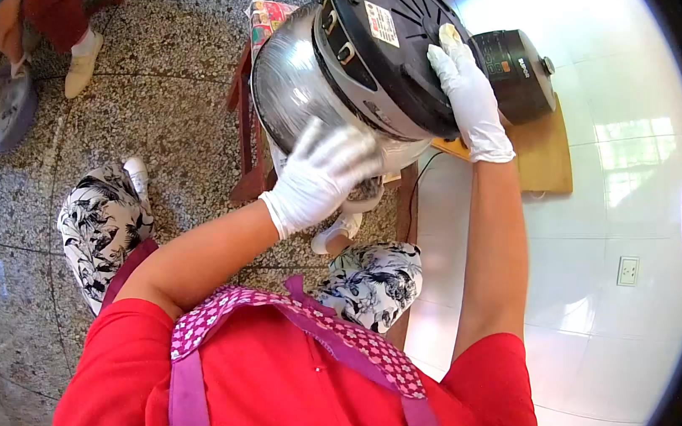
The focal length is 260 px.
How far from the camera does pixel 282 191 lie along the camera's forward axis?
316 mm

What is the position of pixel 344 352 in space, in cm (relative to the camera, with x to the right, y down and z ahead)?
(0.6, 12.4, 20.7)

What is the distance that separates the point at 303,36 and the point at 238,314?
1.058ft

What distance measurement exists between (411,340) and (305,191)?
1.168 m

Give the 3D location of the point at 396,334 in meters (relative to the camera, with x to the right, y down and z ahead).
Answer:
(0.281, 0.582, 1.136)

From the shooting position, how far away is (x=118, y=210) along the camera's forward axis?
260 millimetres

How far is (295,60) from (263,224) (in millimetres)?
204

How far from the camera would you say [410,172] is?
4.020 ft

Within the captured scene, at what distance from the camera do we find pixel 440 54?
220 millimetres

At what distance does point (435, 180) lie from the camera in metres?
1.219

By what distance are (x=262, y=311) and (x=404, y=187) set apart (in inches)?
41.15

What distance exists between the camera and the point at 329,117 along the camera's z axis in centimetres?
27.8

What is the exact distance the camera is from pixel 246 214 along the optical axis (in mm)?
285

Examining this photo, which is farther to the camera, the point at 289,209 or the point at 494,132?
the point at 289,209

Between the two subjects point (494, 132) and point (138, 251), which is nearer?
point (494, 132)

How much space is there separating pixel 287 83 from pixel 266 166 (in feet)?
0.412

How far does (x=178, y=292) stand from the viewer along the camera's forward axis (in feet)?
0.747

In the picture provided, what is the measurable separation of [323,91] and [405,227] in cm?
97.5

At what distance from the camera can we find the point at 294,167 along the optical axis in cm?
30.7

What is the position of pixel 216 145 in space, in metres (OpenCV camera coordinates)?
(-0.389, -0.217, 0.736)
